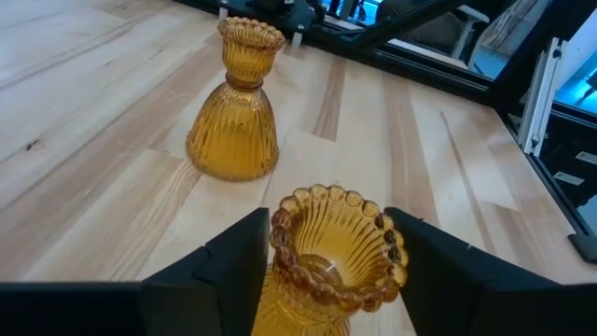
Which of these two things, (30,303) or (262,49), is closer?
(30,303)

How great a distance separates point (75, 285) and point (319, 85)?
34.2 centimetres

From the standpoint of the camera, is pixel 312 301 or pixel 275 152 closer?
pixel 312 301

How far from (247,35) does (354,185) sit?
134 mm

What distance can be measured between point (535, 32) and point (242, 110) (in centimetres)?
41.7

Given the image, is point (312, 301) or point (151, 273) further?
point (151, 273)

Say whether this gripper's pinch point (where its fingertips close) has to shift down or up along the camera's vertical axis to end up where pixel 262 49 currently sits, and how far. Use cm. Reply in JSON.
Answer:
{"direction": "up", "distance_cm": 8.9}

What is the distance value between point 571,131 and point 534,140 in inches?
5.35

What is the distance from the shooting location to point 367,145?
0.289 meters

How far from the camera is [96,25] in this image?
0.322m

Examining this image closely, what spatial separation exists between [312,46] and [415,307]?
41.5 cm

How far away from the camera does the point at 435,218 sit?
237 millimetres

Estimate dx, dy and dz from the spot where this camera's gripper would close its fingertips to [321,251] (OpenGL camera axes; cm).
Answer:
(-0.2, -1.0, -0.1)

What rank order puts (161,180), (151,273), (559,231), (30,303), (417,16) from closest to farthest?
(30,303) < (151,273) < (161,180) < (559,231) < (417,16)

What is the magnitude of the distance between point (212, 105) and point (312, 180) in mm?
91

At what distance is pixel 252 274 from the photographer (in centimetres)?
8.2

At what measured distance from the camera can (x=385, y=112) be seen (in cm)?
34.7

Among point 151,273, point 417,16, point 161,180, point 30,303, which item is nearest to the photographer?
point 30,303

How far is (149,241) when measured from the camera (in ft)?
0.539

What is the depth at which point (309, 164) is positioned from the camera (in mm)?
246

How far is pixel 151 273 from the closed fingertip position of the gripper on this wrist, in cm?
10.2

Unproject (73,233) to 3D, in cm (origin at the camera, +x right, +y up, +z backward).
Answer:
(-11.9, -3.3, -15.7)

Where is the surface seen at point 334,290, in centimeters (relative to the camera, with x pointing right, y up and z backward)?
(0.9, -3.2, -8.1)

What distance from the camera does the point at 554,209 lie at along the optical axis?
29.2cm

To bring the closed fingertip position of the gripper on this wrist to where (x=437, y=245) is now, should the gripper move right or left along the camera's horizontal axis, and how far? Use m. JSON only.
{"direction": "right", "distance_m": 0.024}

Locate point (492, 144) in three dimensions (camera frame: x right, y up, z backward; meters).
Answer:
(0.230, 0.032, -0.360)

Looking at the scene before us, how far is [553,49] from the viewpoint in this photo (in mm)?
379
